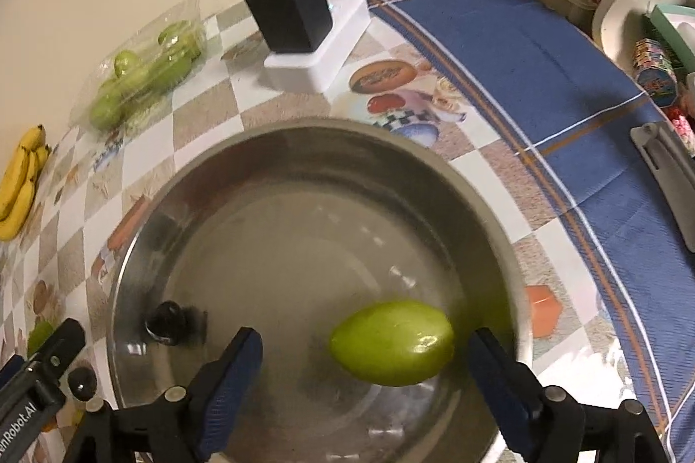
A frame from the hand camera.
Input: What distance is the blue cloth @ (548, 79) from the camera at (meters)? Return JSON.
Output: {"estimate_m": 0.183}
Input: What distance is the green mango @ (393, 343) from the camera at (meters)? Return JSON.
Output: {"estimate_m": 0.114}
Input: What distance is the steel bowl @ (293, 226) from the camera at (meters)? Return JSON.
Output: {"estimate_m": 0.172}
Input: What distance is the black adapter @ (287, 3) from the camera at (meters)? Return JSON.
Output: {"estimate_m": 0.137}
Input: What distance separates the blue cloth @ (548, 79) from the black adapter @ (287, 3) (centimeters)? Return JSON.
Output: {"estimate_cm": 19.9}
